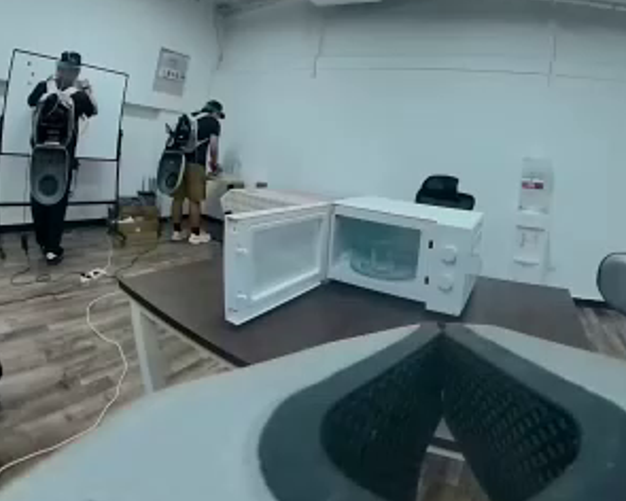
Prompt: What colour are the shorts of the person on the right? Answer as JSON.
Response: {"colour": "tan"}

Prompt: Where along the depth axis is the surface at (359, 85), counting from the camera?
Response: Roughly 3.15 metres

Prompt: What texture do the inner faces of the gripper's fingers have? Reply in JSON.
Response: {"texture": "bumpy grid"}

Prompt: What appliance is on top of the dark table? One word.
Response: Microwave

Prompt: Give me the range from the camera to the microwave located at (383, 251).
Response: Roughly 1.02 metres

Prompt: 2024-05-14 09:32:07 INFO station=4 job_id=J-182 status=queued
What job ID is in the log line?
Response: The job ID in the log line is J-182.

